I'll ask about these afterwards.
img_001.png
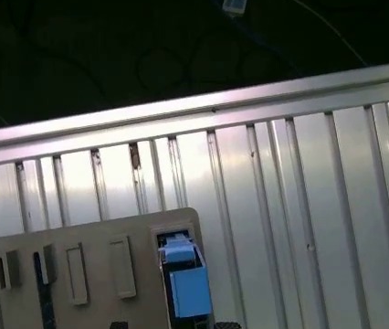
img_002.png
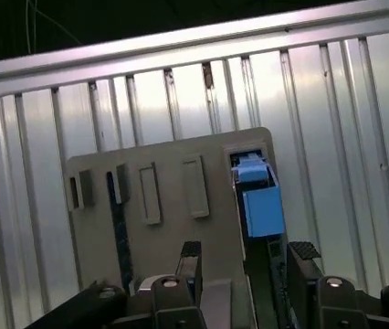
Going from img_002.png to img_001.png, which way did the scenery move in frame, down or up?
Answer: Down
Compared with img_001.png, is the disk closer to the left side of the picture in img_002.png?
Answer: No
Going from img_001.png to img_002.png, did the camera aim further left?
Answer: Yes
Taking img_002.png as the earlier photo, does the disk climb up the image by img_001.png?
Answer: No
